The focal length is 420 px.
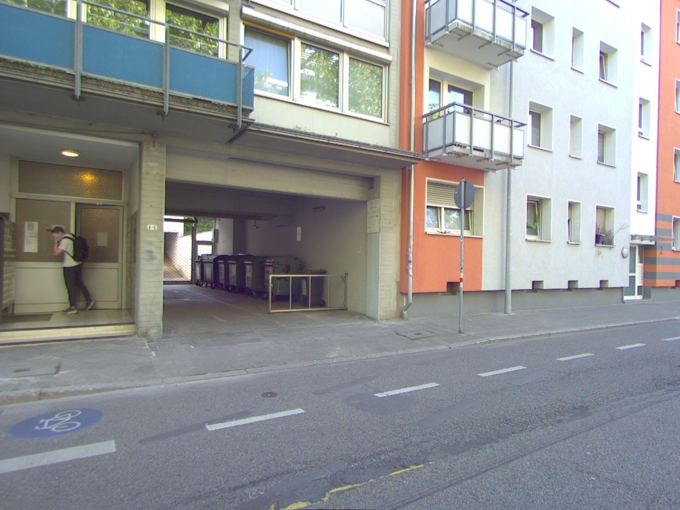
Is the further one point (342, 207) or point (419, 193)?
point (342, 207)

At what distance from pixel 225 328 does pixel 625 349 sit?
24.4 ft

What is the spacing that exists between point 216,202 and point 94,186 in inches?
170

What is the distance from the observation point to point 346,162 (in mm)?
9595

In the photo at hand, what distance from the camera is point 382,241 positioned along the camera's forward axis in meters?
10.2

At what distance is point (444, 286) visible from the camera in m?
11.5

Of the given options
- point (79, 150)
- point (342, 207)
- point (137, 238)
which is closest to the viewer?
point (137, 238)

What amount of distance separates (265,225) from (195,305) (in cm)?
619

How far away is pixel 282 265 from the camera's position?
1317 cm

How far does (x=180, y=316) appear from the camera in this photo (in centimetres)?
909

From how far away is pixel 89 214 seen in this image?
925 centimetres

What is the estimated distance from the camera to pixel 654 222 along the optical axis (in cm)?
1701

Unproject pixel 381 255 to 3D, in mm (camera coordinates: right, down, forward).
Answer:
(1005, 19, 10109)

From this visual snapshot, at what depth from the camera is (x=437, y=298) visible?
1107 cm

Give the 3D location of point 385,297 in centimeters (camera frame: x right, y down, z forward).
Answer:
(110, 99, 1018)

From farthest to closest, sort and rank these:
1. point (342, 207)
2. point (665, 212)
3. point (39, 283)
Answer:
point (665, 212) > point (342, 207) > point (39, 283)

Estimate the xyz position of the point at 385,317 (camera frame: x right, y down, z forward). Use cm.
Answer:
(109, 144, 1010)

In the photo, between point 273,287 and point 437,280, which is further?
point 273,287

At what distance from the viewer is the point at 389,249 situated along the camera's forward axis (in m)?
10.3

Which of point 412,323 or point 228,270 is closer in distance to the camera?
point 412,323

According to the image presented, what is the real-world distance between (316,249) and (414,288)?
376cm

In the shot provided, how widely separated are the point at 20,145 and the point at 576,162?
15.4 m

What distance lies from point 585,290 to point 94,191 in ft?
50.4
